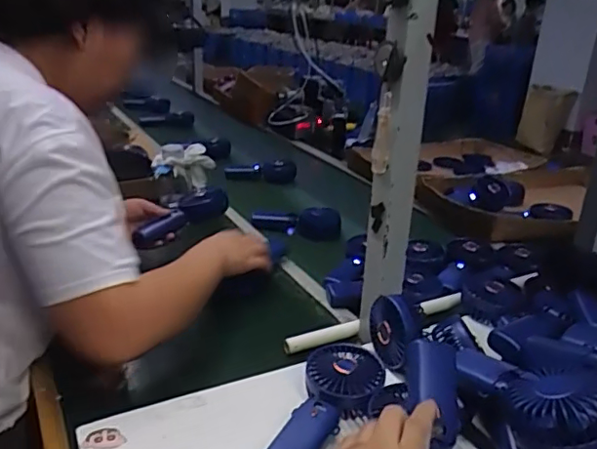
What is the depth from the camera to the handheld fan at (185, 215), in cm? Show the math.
Opposite edges: (132, 238), (227, 195)
Actual span parallel to the image plane ≈ 18.3 cm
Span in pixels = √((227 − 132)² + (238 − 195)²) = 104 px
Focal length ≈ 560 px
Distance = focal length × actual span / span in pixels = 560 × 18.3 / 104 = 98.5 cm
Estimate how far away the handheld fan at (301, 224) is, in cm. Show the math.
Opposite edges: (251, 223), (341, 223)
Actual span parallel to the image plane ≈ 18.7 cm
Span in pixels = 341 − 251 = 90 px
Distance = focal length × actual span / span in pixels = 560 × 18.7 / 90 = 116.4 cm
